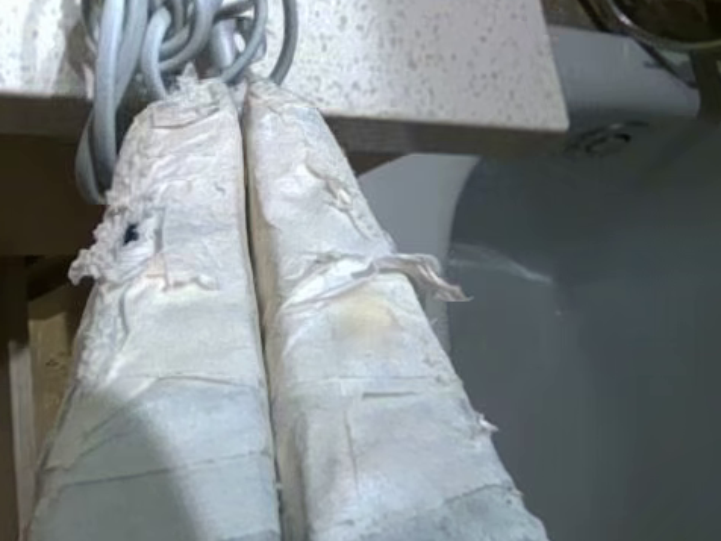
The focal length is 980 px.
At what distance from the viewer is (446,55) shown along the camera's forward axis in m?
0.42

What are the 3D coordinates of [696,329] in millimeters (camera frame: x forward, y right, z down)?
(1081, 327, 55)

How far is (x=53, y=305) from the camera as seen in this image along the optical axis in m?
0.79

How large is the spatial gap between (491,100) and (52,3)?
199mm

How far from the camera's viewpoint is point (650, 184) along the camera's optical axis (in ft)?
3.47

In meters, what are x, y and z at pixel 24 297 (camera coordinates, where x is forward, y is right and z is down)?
(0.756, -0.267, 0.023)

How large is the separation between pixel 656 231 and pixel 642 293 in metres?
0.07

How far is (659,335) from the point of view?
1063 mm

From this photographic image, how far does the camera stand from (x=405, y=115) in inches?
15.85

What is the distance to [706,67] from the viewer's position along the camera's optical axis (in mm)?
968

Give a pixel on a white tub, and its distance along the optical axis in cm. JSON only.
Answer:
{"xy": [692, 352], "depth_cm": 107.4}

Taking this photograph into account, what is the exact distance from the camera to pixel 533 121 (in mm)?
448

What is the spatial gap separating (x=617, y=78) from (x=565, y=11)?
0.07 meters

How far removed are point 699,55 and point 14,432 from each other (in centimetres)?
69.2

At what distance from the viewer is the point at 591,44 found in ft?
2.91
